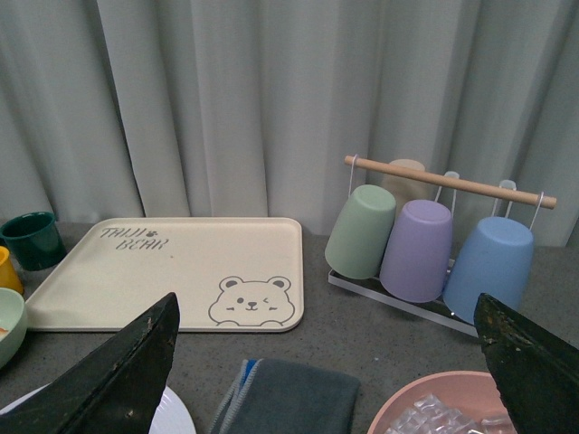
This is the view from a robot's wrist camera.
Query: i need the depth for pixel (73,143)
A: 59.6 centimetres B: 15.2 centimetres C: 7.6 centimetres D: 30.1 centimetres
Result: A: 59.6 centimetres
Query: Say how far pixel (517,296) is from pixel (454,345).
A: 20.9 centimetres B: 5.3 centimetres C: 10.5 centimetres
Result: C: 10.5 centimetres
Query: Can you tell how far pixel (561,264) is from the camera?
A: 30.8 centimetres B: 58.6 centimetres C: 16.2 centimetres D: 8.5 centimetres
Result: B: 58.6 centimetres
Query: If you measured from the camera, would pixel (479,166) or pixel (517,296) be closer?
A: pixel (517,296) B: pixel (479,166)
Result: A: pixel (517,296)
